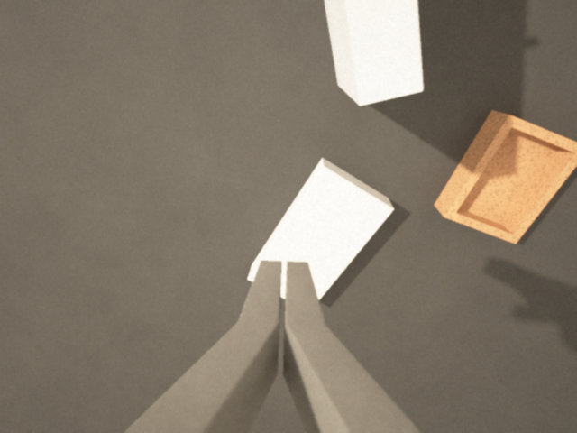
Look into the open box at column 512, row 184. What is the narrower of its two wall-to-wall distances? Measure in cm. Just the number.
4.8
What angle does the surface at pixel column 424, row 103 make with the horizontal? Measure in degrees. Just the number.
0
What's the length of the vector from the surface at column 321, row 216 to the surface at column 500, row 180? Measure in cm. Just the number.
13.7
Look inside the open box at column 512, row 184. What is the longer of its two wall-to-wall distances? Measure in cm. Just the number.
6.6
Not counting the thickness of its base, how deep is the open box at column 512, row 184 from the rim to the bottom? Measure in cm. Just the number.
1.7
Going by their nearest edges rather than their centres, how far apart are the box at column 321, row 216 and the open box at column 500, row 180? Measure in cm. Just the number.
3.8
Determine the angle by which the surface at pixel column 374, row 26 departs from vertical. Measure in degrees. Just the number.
90
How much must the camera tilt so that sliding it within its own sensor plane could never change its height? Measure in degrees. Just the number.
25
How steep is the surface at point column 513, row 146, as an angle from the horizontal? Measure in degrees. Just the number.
0
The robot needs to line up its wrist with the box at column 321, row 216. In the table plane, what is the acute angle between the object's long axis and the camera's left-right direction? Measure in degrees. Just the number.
59
